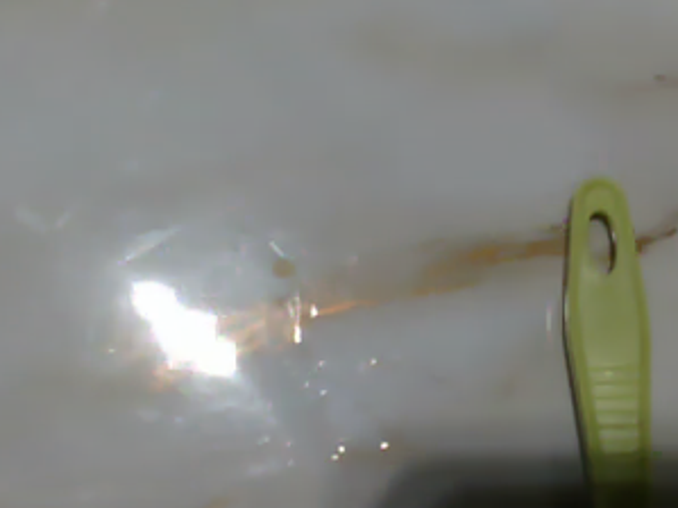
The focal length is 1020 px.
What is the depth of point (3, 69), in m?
0.21
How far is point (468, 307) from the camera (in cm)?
22.1
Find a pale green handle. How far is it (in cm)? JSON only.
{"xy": [608, 354], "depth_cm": 21.7}
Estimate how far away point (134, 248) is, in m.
0.21
